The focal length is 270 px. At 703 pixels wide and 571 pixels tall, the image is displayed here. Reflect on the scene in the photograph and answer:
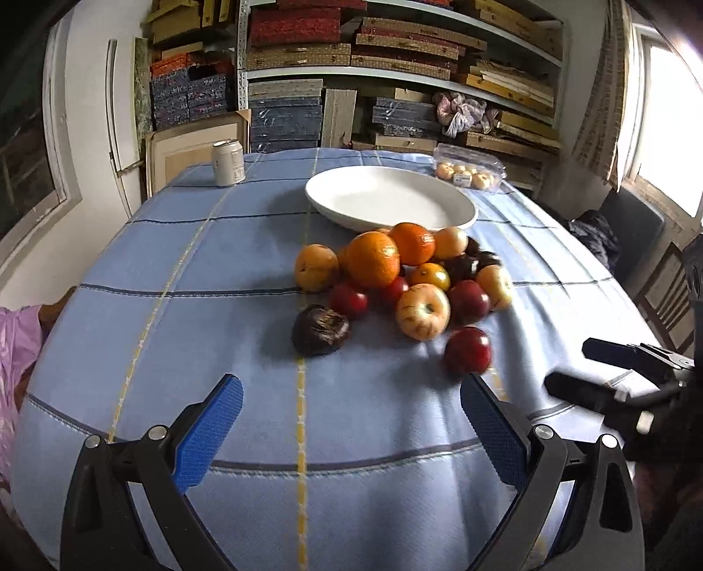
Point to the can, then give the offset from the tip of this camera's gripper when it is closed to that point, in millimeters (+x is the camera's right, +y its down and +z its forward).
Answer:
(227, 163), offset (-239, -294, 299)

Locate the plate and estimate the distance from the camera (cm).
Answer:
[391,204], 40.4 cm

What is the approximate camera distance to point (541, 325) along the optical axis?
0.243m

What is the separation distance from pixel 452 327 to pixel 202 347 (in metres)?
0.222

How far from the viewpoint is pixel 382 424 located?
168mm

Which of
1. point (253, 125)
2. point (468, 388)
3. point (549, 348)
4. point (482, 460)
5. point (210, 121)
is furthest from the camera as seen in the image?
point (253, 125)

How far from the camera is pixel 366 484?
0.137 m

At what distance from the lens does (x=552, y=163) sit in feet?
4.022

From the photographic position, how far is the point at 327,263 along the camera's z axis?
0.239 meters

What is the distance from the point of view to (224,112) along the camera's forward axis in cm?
110.8

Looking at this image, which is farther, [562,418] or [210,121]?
[210,121]

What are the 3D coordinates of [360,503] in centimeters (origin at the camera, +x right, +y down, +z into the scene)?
(0.4, 12.1, 12.7)

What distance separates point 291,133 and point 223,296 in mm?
1347

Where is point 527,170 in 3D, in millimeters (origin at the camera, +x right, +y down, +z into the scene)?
(1100, -810, 1303)

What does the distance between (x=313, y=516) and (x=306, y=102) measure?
5.076 feet

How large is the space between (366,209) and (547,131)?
1692 mm

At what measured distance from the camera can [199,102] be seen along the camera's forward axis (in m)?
1.032

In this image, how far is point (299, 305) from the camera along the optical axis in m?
0.246

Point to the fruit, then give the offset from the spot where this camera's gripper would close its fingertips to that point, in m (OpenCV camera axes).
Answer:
(396,281), offset (0.038, -0.050, 0.105)

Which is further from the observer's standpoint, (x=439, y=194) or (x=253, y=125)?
(x=253, y=125)
